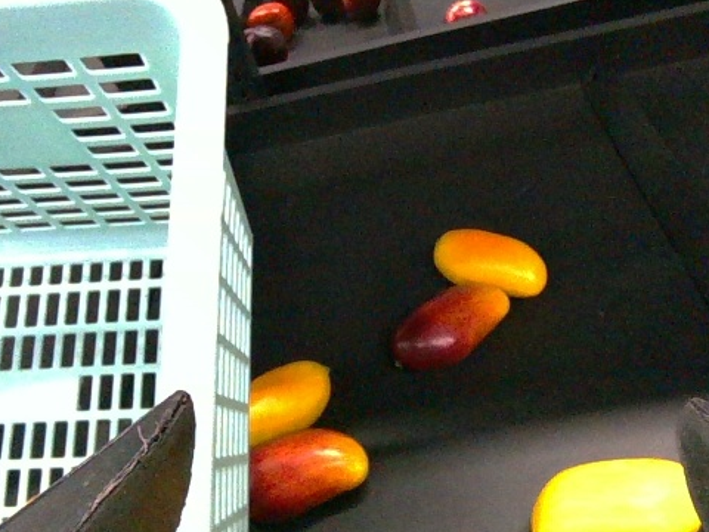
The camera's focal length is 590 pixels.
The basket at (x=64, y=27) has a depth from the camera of 0.238m.
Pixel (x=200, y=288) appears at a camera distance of 0.202m.
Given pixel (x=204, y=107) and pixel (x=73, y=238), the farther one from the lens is pixel (x=73, y=238).
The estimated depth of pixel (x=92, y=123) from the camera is 0.291m.
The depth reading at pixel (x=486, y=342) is 0.552m.
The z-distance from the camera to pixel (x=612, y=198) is 0.644m.
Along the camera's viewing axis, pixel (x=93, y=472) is 0.078m out.
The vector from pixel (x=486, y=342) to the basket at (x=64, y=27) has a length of 0.428m.
